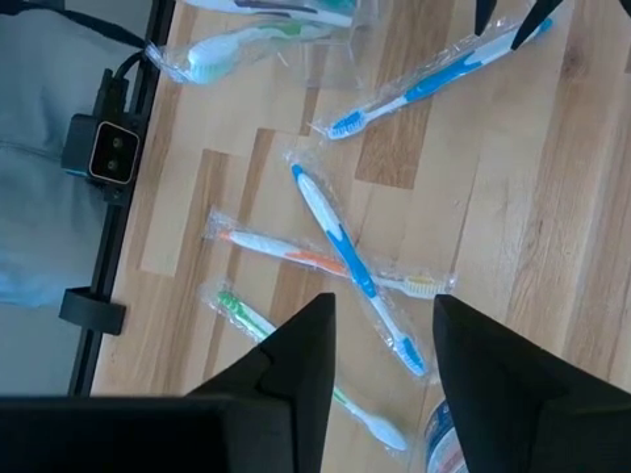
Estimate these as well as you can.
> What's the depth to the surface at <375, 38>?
0.335 m
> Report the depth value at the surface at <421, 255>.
0.321 m
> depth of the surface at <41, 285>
0.671 m
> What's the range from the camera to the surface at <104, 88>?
0.341 m
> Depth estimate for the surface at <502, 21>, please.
0.314 m
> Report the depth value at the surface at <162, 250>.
0.368 m
